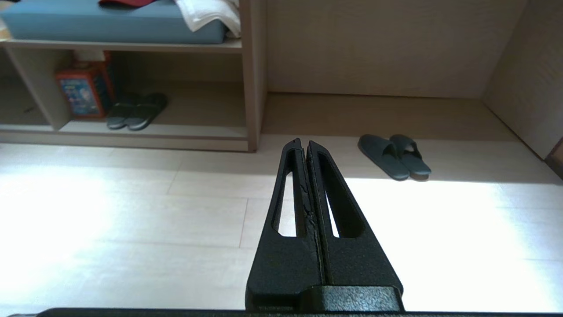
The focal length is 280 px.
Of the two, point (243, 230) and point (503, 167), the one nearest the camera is point (243, 230).
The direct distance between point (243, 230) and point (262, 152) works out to 38.9 centimeters.
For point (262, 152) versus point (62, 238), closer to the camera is point (62, 238).
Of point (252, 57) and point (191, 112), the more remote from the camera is point (191, 112).
